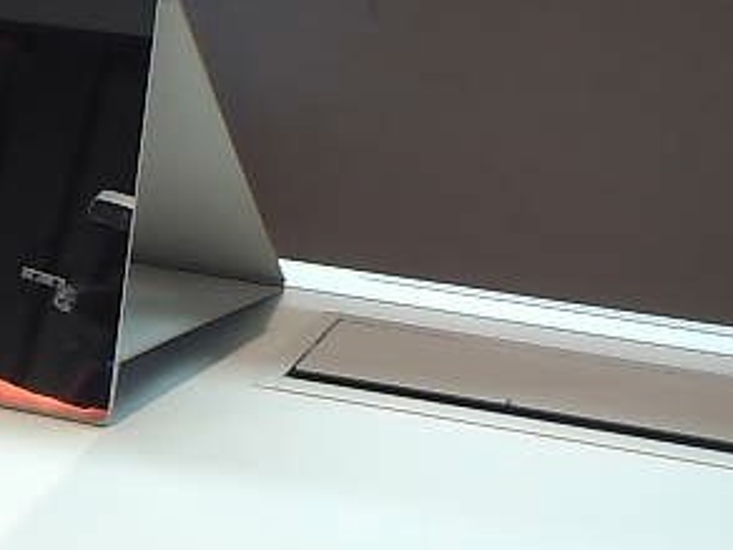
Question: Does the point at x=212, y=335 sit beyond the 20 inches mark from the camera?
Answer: Yep.

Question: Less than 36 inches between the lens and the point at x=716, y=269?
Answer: Yep.

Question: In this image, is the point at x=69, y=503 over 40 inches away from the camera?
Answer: Nope.

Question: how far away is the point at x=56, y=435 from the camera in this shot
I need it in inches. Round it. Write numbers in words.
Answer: Twenty-one inches.

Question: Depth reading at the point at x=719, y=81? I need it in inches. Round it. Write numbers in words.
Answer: Twenty-four inches.

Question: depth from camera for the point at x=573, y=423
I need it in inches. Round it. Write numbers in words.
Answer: Twenty-three inches.

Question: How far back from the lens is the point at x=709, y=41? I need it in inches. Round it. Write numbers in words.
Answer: Twenty-four inches.

